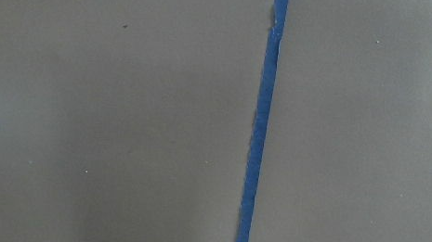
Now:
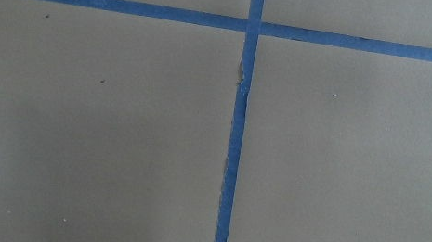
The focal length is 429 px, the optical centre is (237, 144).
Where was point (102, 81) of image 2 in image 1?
[125, 26]
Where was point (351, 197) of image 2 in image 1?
[392, 155]
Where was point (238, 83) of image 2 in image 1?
[269, 29]
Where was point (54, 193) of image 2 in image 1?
[76, 144]
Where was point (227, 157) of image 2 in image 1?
[256, 109]
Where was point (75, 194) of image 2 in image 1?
[97, 145]
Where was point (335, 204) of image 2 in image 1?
[374, 163]
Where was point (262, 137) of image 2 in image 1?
[295, 88]
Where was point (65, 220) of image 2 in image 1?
[87, 172]
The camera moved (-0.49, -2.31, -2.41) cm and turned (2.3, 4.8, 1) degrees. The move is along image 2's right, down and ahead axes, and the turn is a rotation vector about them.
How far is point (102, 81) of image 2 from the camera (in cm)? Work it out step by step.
Match in image 1: (125, 26)
Lens distortion: small
With the camera's turn undone = (125, 26) rotated by (-2.3, -4.8, -1) degrees = (85, 44)
Parallax in y = 44 − 81 = -37 px
Pixels from centre = 44 − 144 = -100 px
Depth = (focal length × move down − pixels from centre × move ahead) ÷ parallax = (429 × (-2.31) − (-100) × (-2.41)) ÷ (-37) = (-990.99 − 241) ÷ (-37) = -1231.99 ÷ (-37) = 33.3 cm
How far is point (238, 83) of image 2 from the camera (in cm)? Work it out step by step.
Match in image 1: (269, 29)
Lens distortion: small
With the camera's turn undone = (269, 29) rotated by (-2.3, -4.8, -1) degrees = (231, 47)
Parallax in y = 47 − 83 = -36 px
Pixels from centre = 47 − 144 = -97 px
Depth = (focal length × move down − pixels from centre × move ahead) ÷ parallax = (429 × (-2.31) − (-97) × (-2.41)) ÷ (-36) = (-990.99 − 233.77) ÷ (-36) = -1224.76 ÷ (-36) = 34.0 cm
